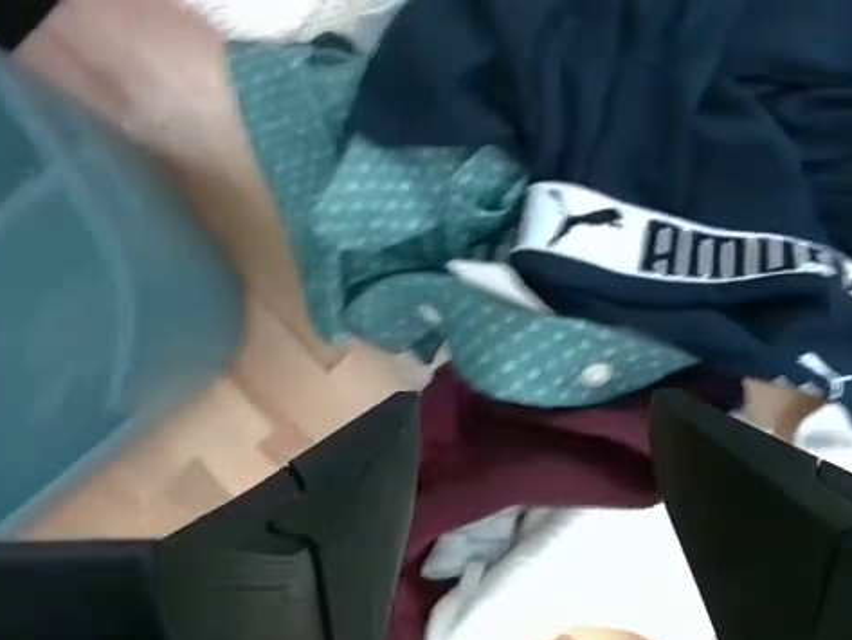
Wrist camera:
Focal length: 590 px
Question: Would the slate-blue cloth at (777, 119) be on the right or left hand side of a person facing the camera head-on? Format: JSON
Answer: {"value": "left"}

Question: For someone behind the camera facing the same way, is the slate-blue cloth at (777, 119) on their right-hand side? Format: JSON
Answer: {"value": "yes"}

